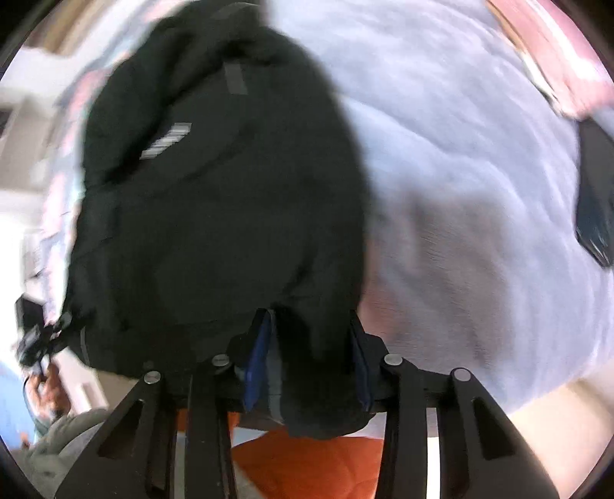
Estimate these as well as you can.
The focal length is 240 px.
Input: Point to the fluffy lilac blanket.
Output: (480,192)
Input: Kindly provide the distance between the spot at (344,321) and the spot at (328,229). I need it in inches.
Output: About 2.2 inches apart.
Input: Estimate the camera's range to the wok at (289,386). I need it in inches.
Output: I can't answer that: there isn't a wok in the photo.
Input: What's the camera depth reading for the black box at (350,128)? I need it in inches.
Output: No black box in view, so I can't say.
